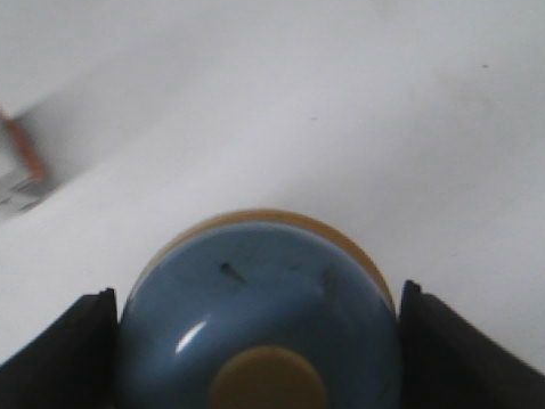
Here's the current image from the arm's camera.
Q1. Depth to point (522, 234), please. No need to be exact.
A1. 24 cm

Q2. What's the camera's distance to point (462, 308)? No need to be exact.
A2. 23 cm

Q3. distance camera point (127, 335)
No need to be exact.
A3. 10 cm

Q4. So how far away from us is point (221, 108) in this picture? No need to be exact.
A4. 24 cm

